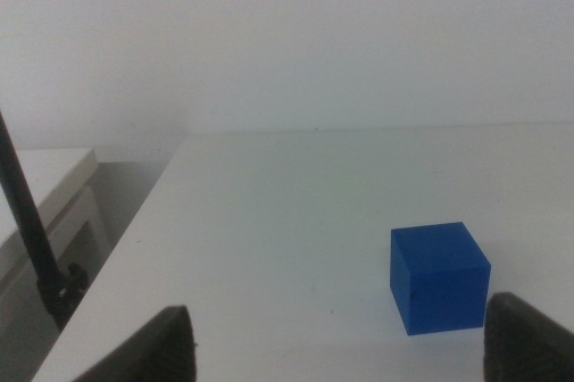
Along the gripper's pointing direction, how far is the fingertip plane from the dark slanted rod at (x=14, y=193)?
0.314 metres

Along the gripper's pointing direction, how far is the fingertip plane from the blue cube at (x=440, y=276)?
0.169 metres

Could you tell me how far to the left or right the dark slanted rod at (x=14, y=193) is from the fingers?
Left by 0.267 metres

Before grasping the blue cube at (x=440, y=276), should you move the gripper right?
Yes

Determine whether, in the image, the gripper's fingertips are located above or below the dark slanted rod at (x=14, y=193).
Below

